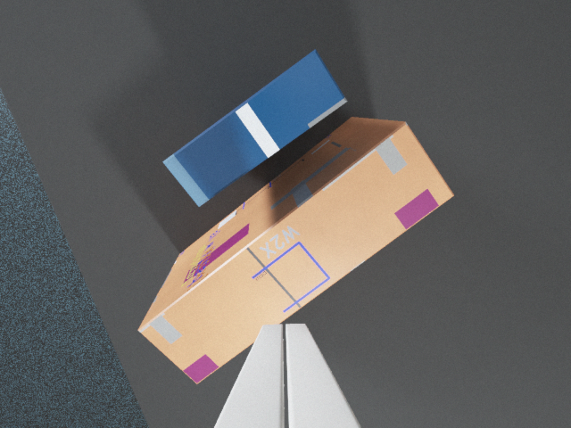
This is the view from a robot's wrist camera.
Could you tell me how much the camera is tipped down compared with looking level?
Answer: 73°.
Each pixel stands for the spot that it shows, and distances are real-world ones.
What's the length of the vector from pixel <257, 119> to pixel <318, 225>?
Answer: 59 millimetres.
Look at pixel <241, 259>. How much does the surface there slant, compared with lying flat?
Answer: 1°.
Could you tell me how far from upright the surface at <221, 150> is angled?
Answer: 90°.
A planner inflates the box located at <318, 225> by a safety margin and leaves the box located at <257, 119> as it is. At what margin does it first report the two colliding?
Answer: 26 millimetres.
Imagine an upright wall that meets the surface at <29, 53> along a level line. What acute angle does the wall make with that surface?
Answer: 90°.
